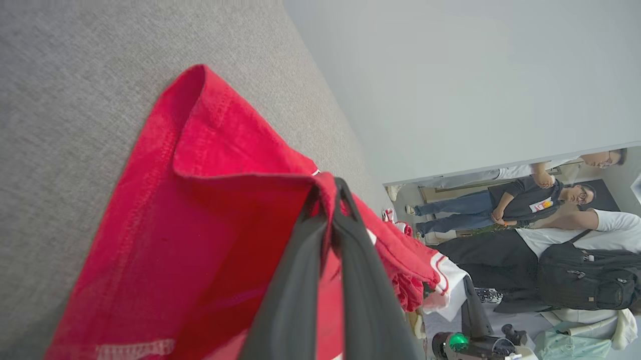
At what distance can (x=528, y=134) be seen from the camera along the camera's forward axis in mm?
665

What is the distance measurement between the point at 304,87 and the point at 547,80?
2.089 ft

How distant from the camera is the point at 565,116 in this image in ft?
1.969

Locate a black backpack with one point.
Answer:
(586, 275)

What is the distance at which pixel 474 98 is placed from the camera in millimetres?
642

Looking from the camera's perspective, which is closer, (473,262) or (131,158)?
(131,158)

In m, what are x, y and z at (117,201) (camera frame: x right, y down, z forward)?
(-0.088, 0.012, 0.103)

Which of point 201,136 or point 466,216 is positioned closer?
point 201,136

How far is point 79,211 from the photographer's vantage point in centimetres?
9.2

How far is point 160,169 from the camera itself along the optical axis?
12.0 centimetres

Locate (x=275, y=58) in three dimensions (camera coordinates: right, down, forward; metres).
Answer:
(-0.041, -0.106, 0.223)

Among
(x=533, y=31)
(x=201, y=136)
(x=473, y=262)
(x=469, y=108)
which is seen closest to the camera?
(x=201, y=136)

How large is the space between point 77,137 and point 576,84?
85.0 cm

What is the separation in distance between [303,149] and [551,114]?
0.723 m

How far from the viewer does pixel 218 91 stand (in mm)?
152

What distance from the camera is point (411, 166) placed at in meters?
0.880

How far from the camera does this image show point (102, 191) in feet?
0.322
